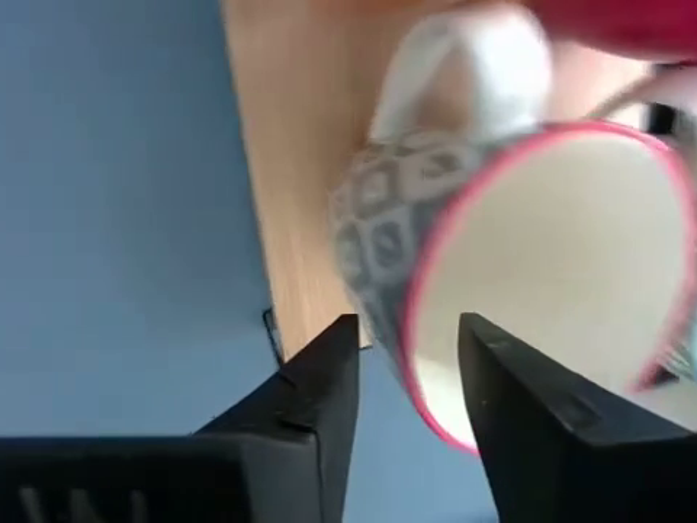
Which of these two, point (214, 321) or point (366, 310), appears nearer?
point (366, 310)

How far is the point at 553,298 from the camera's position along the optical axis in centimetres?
10.6

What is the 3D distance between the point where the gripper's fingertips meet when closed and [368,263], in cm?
2.2

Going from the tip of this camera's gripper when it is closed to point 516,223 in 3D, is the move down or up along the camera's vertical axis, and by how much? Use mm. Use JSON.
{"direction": "up", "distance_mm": 26}

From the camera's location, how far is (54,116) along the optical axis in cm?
18.9

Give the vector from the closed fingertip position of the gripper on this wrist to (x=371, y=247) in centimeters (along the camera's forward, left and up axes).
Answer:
(0.3, 1.1, 2.1)

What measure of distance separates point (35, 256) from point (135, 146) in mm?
62

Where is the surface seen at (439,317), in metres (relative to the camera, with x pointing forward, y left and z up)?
(0.099, -0.019, -0.012)

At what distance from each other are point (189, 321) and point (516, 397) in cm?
18.7

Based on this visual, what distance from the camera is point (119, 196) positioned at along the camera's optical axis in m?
0.204

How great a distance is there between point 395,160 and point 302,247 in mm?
87

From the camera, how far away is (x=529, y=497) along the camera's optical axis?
0.071 metres

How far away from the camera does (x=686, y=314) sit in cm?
12.7

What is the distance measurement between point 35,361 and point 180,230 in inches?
3.35

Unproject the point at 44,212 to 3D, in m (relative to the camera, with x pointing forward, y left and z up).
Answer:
(0.198, 0.123, 0.020)

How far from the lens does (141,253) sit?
0.703 ft

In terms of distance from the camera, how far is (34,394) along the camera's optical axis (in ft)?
0.719

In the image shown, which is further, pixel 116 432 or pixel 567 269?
pixel 116 432

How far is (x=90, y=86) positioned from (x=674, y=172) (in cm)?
20.0

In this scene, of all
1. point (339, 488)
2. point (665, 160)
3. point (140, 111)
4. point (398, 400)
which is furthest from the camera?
point (398, 400)

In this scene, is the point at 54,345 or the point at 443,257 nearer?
the point at 443,257

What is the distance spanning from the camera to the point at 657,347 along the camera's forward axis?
121 mm

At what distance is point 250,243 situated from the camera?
0.747 ft

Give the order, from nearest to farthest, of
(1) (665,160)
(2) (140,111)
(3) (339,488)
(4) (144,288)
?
(3) (339,488)
(1) (665,160)
(2) (140,111)
(4) (144,288)

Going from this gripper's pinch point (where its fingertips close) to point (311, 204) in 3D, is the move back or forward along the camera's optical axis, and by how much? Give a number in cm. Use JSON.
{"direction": "forward", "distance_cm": 8.0}

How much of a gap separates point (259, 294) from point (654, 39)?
0.627ft

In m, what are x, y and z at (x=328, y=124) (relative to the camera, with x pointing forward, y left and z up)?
(0.181, 0.007, 0.052)
